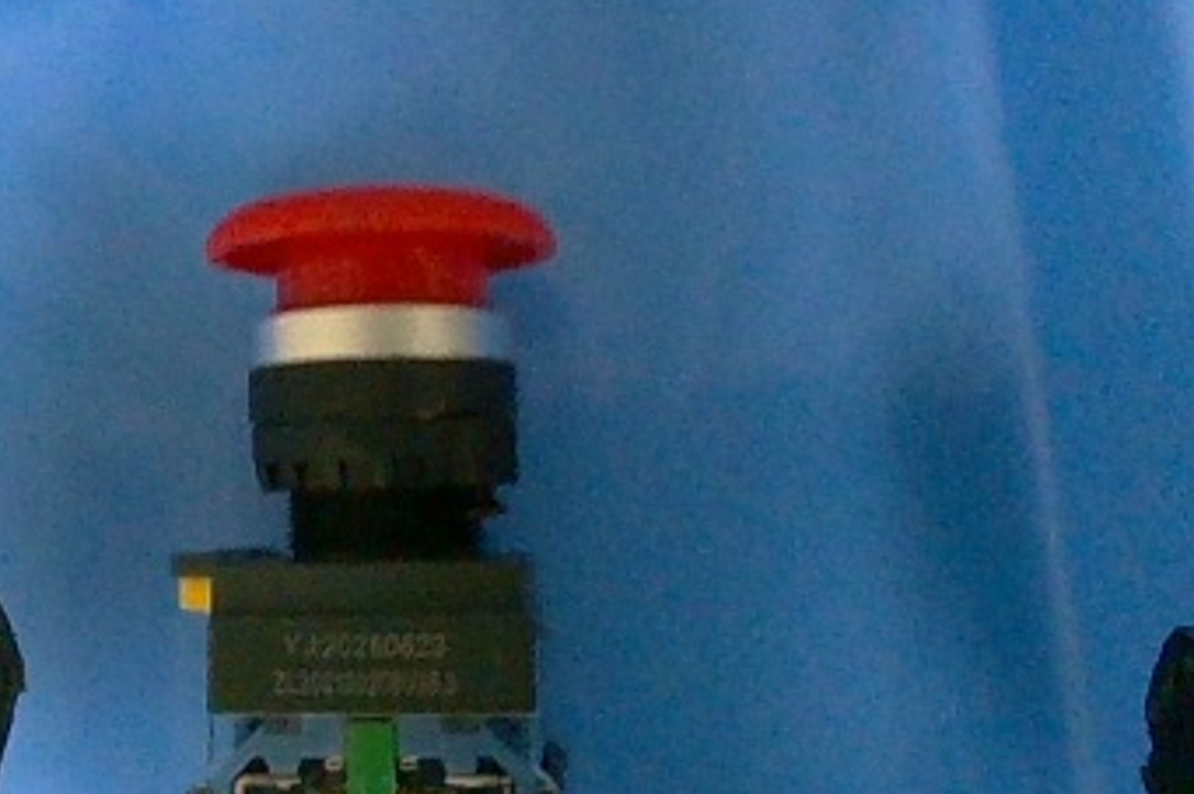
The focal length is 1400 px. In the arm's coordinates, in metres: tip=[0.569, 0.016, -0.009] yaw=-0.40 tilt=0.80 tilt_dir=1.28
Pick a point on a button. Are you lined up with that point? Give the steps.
Button: pixel (372, 617)
Spot straight below the gripper: (555, 637)
Offset right in the image ≈ -0.017 m
Offset up in the image ≈ 0.002 m
Image right, in the arm's axes = (cos(yaw), sin(yaw)) = (cos(-0.40), sin(-0.40)) = (0.921, -0.389)
Image up, in the arm's axes = (-sin(yaw), cos(yaw)) = (0.389, 0.921)
Move = offset right × image right + offset up × image up = -0.017 × (0.921, -0.389) + 0.002 × (0.389, 0.921) = (-0.015, 0.008) m
Goal = tip + move = (0.569, 0.016) + (-0.015, 0.008) = (0.554, 0.024) m
Length of the move = √((-0.015)² + 0.008²) = 0.017 m
Lined up (within 0.02 m)? 0.017 < 0.02, so yes
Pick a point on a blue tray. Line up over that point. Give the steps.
Blue tray: pixel (887, 337)
Spot straight below the gripper: (555, 637)
Offset right in the image ≈ 0.040 m
Offset up in the image ≈ 0.037 m
Image right, in the arm's axes = (cos(yaw), sin(yaw)) = (cos(-0.40), sin(-0.40)) = (0.921, -0.389)
Image up, in the arm's axes = (-sin(yaw), cos(yaw)) = (0.389, 0.921)
Move = offset right × image right + offset up × image up = 0.040 × (0.921, -0.389) + 0.037 × (0.389, 0.921) = (0.051, 0.019) m
Goal = tip + move = (0.569, 0.016) + (0.051, 0.019) = (0.620, 0.035) m
Length of the move = √(0.051² + 0.019²) = 0.054 m
Lined up before the move (within 0.02 m)? 0.054 ≥ 0.02, so no
